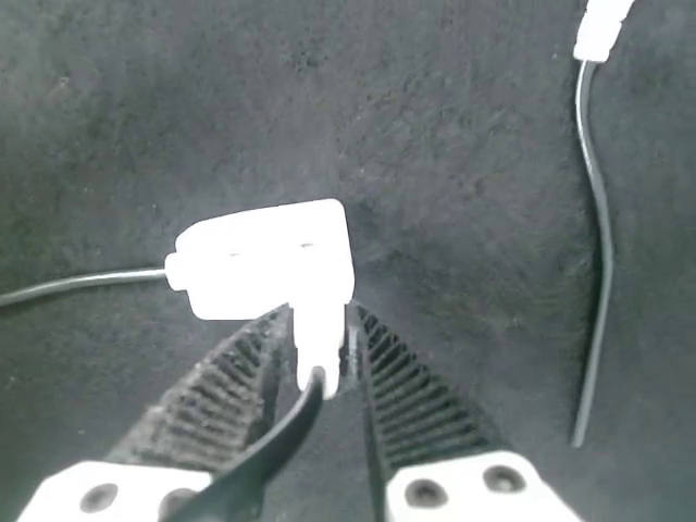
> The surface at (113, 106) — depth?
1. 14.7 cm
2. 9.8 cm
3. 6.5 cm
1
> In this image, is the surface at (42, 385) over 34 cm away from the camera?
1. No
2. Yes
1
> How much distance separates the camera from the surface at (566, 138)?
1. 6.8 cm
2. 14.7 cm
2
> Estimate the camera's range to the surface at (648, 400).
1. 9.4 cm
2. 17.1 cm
2
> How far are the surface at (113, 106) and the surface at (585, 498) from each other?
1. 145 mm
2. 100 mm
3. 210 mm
3
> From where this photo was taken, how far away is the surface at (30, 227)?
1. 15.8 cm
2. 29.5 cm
1
